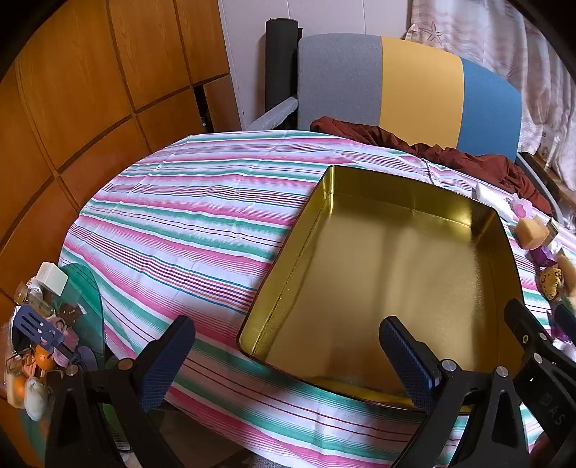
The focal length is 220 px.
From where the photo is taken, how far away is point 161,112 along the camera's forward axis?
2.281 feet

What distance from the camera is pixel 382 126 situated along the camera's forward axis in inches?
30.80

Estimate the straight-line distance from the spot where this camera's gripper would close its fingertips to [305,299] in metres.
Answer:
0.103

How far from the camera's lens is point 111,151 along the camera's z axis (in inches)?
21.23

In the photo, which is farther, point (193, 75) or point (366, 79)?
point (193, 75)

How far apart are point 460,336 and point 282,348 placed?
0.197m

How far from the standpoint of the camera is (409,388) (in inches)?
2.71

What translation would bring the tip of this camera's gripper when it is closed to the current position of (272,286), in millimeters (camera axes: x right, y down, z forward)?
(-13, -2, 74)

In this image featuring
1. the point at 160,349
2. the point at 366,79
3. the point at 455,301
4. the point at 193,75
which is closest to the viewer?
the point at 160,349

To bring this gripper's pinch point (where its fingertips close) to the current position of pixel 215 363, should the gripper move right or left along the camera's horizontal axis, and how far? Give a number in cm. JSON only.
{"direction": "left", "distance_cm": 7.0}

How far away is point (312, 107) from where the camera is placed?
84.4 centimetres

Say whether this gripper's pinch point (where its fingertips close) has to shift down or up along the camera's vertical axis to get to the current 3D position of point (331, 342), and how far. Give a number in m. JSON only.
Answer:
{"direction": "down", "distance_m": 0.053}

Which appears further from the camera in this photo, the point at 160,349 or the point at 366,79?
the point at 366,79

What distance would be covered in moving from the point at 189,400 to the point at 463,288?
0.335 meters

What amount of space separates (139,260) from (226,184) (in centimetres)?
20.9

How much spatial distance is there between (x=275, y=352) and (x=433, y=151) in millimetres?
532

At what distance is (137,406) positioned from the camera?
0.141ft

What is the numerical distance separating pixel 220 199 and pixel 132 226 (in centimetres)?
19.3

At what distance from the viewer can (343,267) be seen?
0.819 ft

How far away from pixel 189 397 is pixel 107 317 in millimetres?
185

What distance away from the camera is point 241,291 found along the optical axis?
9.68 inches

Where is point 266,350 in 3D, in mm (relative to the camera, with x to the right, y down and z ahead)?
(-19, 96, 198)

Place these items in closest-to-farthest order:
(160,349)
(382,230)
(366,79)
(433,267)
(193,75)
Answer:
(160,349) → (433,267) → (382,230) → (366,79) → (193,75)

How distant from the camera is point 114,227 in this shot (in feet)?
1.197

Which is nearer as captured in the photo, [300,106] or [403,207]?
[403,207]

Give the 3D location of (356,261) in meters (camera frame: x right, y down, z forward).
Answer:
(0.083, 0.012, 0.253)

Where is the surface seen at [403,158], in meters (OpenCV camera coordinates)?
(0.252, -0.199, 0.397)
